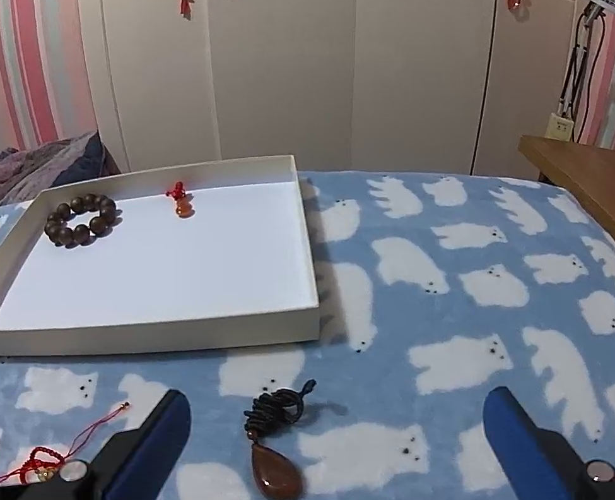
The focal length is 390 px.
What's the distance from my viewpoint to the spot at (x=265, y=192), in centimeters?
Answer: approximately 43.1 cm
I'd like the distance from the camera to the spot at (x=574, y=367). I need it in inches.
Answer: approximately 9.0 in
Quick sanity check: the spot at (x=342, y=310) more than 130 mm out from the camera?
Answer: yes
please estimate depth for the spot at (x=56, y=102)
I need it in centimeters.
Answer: approximately 151.7 cm
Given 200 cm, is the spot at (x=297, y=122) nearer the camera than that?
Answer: yes
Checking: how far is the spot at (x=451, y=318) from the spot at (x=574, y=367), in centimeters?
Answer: approximately 10.7 cm
